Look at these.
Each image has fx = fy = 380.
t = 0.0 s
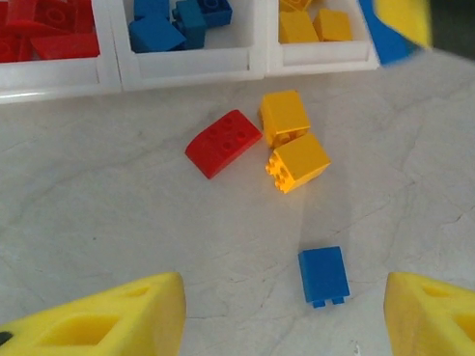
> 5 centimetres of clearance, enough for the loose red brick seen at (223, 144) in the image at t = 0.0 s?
Yes
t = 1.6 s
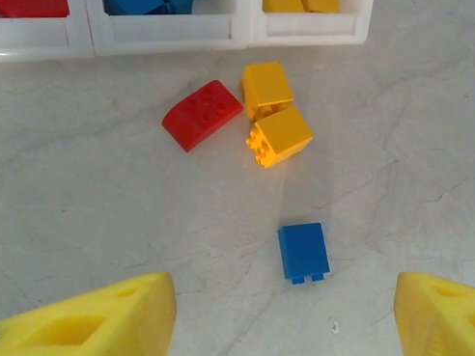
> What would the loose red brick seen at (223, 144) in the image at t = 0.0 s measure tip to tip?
~5.9 centimetres
